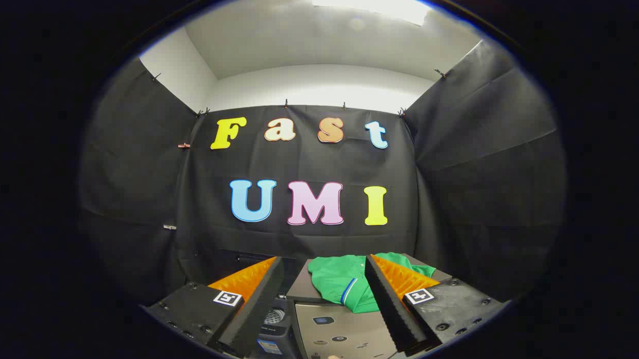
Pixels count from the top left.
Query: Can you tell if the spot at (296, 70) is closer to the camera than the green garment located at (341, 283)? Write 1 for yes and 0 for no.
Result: 0
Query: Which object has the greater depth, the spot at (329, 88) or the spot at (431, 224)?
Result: spot at (329, 88)
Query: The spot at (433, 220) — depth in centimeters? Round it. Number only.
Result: 87
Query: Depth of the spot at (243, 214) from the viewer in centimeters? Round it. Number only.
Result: 96
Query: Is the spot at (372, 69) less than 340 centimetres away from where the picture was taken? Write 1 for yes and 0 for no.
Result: 1
